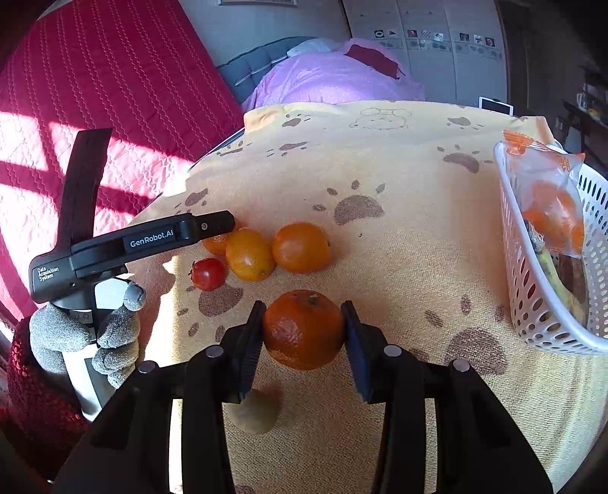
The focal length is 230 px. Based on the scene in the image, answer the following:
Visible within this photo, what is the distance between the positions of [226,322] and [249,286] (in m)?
0.04

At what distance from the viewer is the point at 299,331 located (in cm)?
9.2

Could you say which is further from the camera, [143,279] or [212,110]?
[212,110]

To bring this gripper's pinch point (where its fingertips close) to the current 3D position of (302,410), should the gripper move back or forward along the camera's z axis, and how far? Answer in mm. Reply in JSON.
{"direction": "back", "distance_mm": 20}

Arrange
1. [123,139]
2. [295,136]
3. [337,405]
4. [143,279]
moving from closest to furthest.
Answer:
[337,405] → [143,279] → [295,136] → [123,139]

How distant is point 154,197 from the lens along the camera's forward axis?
2.609 feet

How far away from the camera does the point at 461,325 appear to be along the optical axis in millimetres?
115

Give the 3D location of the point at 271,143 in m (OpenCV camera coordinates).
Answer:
(-0.052, -0.180, 0.370)

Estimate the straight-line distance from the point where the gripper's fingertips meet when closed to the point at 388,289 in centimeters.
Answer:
6.1

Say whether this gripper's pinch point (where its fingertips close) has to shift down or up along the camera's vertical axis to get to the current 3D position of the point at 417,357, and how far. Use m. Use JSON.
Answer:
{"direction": "down", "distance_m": 0.026}

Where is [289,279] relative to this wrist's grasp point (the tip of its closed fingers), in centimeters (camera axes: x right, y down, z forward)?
(-1.0, -1.3, 4.8)

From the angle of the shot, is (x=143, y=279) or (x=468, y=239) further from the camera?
(x=143, y=279)

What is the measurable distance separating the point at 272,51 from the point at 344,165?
1772 mm

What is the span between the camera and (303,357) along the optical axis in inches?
3.62

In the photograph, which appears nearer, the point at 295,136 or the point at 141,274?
the point at 141,274

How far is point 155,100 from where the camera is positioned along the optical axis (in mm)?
713

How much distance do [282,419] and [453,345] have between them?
0.357 ft

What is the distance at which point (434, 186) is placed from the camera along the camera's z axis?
199 mm

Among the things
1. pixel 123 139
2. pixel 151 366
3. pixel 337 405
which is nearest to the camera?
pixel 151 366

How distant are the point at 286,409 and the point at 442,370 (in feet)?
0.29

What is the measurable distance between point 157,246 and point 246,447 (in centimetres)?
13.0

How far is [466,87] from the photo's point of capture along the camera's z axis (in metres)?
2.07

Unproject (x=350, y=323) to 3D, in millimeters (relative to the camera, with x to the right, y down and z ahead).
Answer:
(22, 32, 98)

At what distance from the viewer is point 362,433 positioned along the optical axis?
9.2cm

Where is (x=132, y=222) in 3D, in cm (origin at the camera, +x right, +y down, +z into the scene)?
(-29.6, -4.8, 33.2)

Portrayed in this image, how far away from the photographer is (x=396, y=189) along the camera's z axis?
0.691 feet

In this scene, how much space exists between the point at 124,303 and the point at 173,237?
7.6cm
